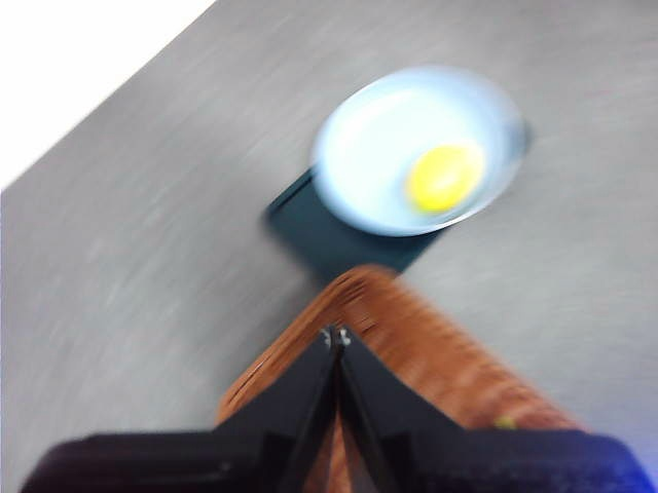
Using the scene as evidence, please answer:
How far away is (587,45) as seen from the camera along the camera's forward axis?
529 millimetres

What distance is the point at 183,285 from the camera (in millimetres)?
527

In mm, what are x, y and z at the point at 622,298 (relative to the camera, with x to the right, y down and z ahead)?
(251, 45, 413)

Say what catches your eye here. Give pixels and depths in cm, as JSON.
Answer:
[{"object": "plate", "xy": [370, 163], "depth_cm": 52.8}, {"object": "lemon", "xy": [445, 177], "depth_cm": 44.9}]

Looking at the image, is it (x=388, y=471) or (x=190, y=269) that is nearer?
(x=388, y=471)

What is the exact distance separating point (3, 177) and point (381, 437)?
745 millimetres

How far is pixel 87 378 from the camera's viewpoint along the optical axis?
50.8 centimetres

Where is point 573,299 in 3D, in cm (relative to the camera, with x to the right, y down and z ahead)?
(21.2, 4.7, 42.2)

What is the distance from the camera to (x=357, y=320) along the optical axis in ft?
1.438

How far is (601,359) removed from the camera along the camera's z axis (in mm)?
397

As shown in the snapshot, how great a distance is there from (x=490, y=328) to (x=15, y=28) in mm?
624

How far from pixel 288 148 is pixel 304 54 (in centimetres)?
15.0

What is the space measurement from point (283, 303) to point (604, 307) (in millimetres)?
300

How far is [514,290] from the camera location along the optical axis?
437mm

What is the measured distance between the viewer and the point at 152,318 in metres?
0.519

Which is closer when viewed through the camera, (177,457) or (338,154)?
(177,457)

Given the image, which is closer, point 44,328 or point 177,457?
point 177,457

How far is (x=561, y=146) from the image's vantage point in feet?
1.594
